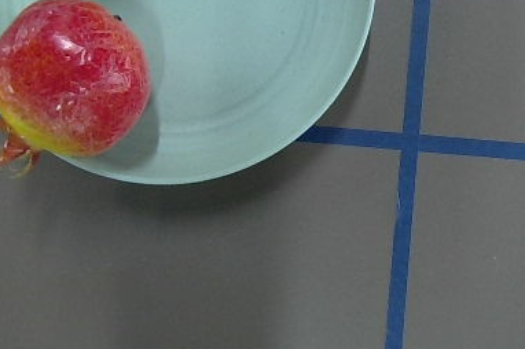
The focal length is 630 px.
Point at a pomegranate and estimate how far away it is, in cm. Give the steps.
Position in the image: (66, 69)
Edge pixels: (37, 2), (76, 155)
Apparent span = sqrt((76 - 37)^2 + (155 - 2)^2) = 158 px
Real span ≈ 7.7 cm
Distance from the camera = focal length * real span / apparent span = 630 * 7.7 / 158 = 30.7 cm
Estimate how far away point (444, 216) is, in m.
0.376
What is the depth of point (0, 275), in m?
0.370
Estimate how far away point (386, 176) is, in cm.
37.6
